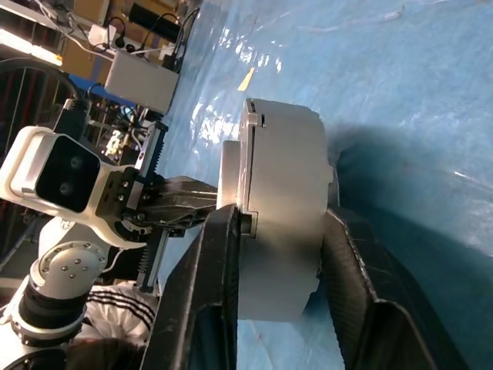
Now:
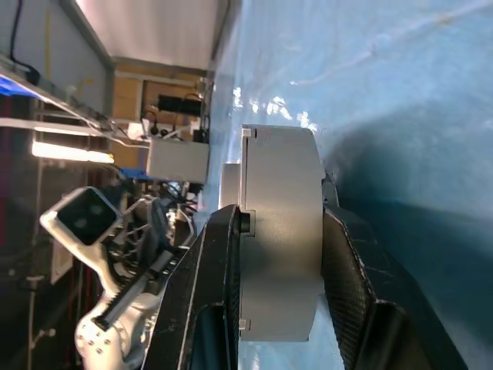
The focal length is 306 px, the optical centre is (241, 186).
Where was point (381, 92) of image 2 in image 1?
[397, 56]
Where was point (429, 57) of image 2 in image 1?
[458, 31]
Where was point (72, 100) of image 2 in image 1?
out of view
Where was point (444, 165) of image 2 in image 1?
[441, 132]
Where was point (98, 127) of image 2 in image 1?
[54, 18]
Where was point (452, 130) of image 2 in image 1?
[458, 103]
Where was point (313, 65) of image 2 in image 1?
[328, 15]
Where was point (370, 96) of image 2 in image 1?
[384, 58]
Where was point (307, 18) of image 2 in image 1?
out of view
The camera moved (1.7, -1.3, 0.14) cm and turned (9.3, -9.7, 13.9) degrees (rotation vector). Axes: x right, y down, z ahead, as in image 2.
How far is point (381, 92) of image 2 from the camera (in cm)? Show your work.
Same point in image 1: (397, 56)
Lens distortion: small
Without the rotation = (397, 56) rotated by (-9.3, 9.7, -13.9) degrees = (423, 62)
Disparity in x = 423 - 381 = 42 px
Pixels from centre = 423 - 241 = 182 px
Depth = (focal length · move right - pixels from centre · move ahead) / disparity = (306 · 1.7 - 182 · 0.14) / 42 = (520.2 - 25.48) / 42 = 494.72 / 42 = 11.8 cm
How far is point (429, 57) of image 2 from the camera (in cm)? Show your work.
Same point in image 1: (458, 31)
Lens distortion: small
Without the rotation = (458, 31) rotated by (-9.3, 9.7, -13.9) degrees = (480, 19)
Disparity in x = 480 - 429 = 51 px
Pixels from centre = 480 - 241 = 239 px
Depth = (focal length · move right - pixels from centre · move ahead) / disparity = (306 · 1.7 - 239 · 0.14) / 51 = (520.2 - 33.46) / 51 = 486.74 / 51 = 9.5 cm
